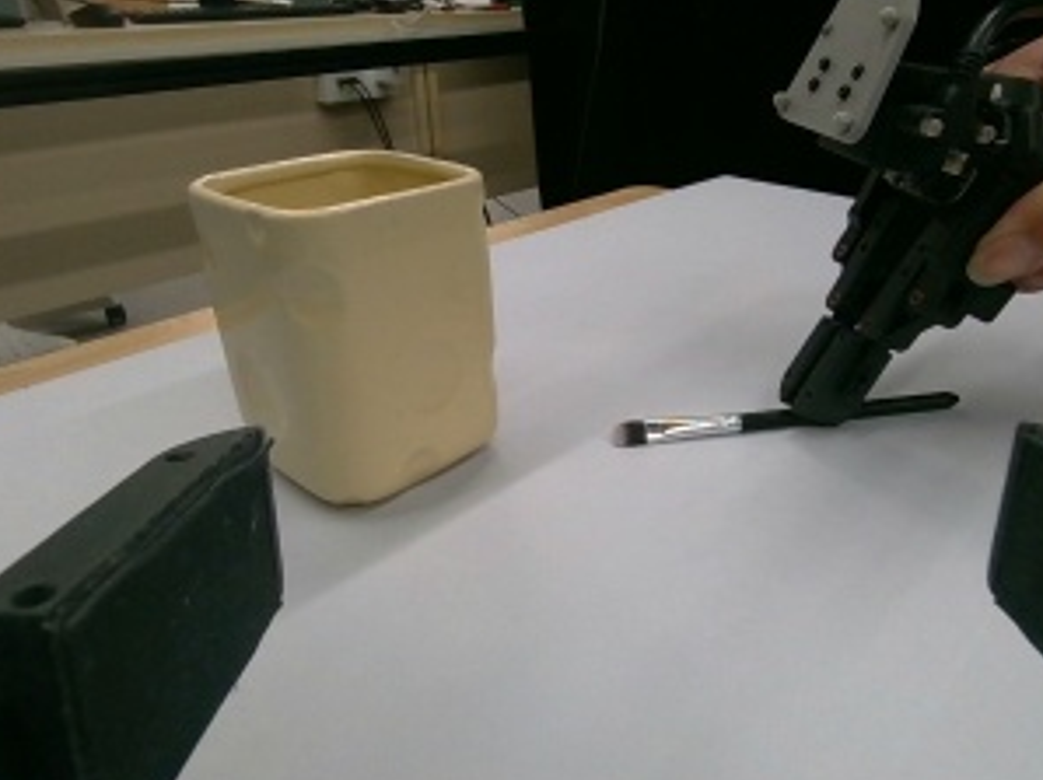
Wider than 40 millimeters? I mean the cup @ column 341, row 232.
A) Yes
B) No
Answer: A)
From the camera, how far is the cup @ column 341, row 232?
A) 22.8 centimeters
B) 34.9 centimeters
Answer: A)
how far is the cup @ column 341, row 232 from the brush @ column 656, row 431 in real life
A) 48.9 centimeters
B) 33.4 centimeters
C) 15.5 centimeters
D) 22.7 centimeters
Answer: C)
